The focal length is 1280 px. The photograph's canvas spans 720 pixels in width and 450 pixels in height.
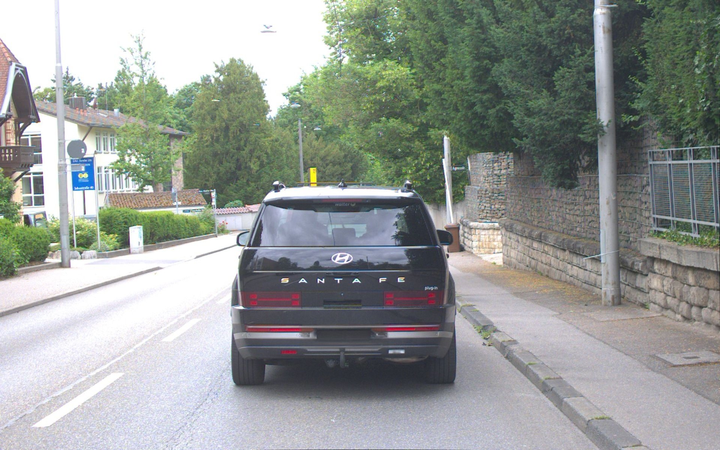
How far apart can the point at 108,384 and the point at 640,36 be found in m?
9.43

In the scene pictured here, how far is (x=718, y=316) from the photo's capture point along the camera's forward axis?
43.2 feet

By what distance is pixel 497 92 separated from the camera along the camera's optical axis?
21627 mm

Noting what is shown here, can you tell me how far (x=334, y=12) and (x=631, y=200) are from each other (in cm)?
3630

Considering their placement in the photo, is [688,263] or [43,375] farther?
[688,263]

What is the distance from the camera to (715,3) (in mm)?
12696

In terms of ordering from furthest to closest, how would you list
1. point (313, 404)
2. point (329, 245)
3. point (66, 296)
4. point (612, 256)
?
1. point (66, 296)
2. point (612, 256)
3. point (329, 245)
4. point (313, 404)

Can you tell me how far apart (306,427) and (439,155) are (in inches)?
1645

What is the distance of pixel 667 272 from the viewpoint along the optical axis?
15162mm

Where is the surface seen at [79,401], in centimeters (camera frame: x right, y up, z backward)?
(-229, -148, -1059)

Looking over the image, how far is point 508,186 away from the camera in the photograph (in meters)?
37.0

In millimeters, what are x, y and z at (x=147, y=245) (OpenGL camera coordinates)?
(-8260, -979, -50573)

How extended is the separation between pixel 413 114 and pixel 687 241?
39.6 metres

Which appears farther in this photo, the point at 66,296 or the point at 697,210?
the point at 66,296

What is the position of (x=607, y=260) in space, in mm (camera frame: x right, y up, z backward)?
(3634, -583, -18677)

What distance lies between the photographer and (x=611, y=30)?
1637cm

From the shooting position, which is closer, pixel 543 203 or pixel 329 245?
pixel 329 245

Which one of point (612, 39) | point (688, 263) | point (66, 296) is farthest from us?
point (66, 296)

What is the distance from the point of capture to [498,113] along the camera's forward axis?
2183 centimetres

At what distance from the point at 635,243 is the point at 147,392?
28.7 ft

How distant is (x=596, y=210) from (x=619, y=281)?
13.7 feet

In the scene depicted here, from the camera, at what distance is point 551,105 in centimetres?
1690

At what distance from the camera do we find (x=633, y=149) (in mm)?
18529
